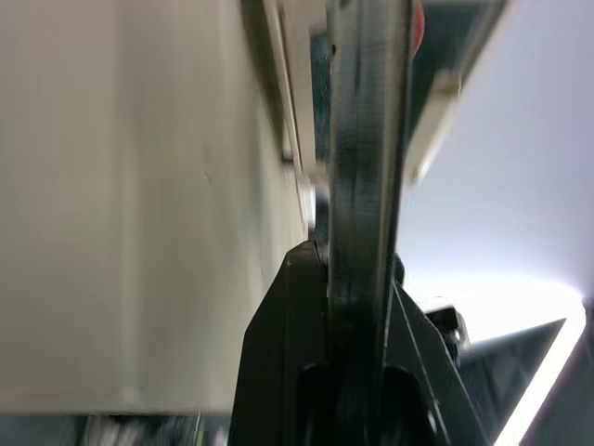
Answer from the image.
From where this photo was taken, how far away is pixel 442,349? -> 2.5 inches.
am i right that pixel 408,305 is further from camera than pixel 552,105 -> No.
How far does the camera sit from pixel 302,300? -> Depth: 2.6 inches.
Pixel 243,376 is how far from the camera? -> Estimated at 2.3 inches.
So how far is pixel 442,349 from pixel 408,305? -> About 0.4 inches.
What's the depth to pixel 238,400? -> Estimated at 2.3 inches.
